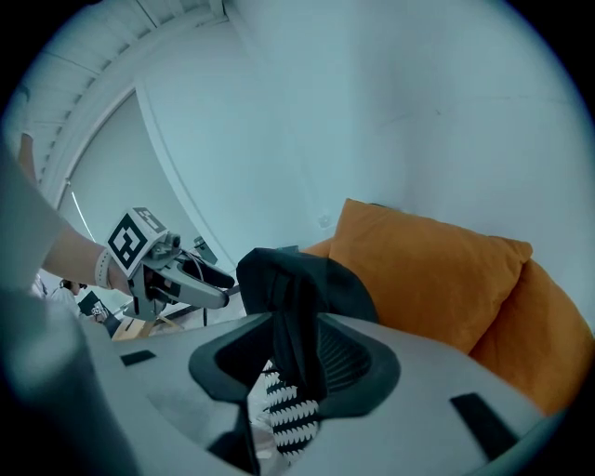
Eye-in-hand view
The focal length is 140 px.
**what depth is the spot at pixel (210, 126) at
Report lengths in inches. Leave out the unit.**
29.1

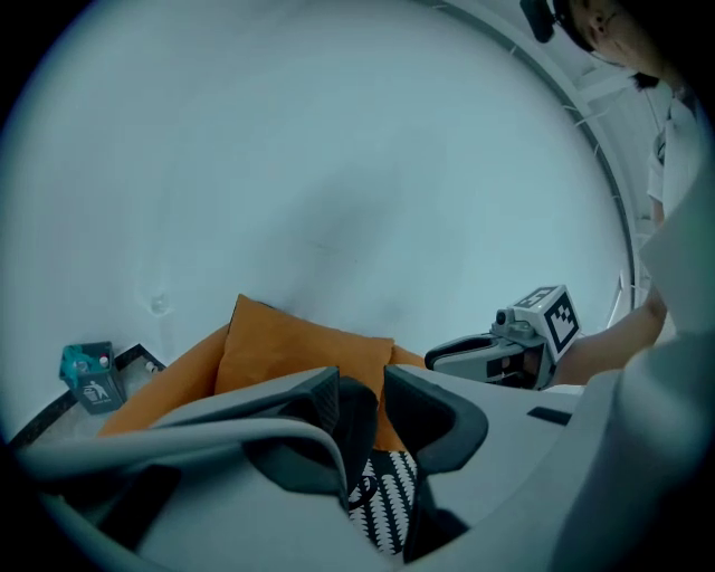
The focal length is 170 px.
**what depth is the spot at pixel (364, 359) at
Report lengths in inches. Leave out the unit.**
19.1

